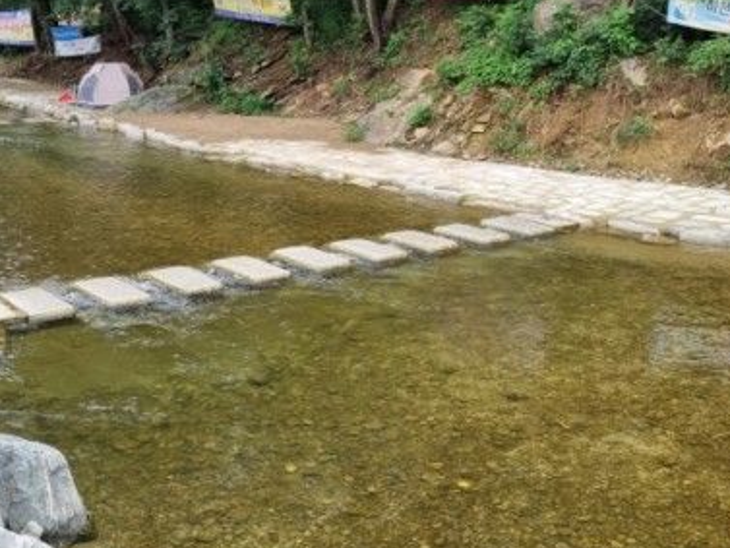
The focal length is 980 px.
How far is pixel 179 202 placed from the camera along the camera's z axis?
11499mm

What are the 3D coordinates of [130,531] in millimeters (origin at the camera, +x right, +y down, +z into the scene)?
(-1062, 1154, 4480)

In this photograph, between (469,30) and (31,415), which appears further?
(469,30)

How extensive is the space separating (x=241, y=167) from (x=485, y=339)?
7465 mm

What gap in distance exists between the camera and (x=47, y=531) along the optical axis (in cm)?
432

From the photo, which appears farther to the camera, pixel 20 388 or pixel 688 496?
pixel 20 388

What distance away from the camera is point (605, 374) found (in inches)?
251

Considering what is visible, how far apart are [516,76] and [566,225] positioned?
4.54 metres

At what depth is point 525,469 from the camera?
16.7 feet

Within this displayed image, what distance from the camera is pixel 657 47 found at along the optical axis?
1254 centimetres

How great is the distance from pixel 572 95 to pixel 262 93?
283 inches

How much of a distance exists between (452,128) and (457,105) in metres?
0.44

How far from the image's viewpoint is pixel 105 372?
6330 millimetres

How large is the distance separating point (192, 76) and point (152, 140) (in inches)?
155

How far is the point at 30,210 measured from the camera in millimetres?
10994

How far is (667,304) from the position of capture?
779cm

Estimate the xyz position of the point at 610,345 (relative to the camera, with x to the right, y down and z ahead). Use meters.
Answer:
(1.67, 0.47, 6.89)

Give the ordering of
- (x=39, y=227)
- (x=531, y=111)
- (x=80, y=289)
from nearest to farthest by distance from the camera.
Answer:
(x=80, y=289) < (x=39, y=227) < (x=531, y=111)

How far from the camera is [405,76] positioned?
16174mm

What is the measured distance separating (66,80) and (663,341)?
69.8 ft

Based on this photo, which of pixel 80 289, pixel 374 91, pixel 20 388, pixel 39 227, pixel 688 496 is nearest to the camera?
pixel 688 496

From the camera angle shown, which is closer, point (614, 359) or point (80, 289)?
point (614, 359)

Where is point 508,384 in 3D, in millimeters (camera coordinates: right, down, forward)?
(877, 669, 6200)
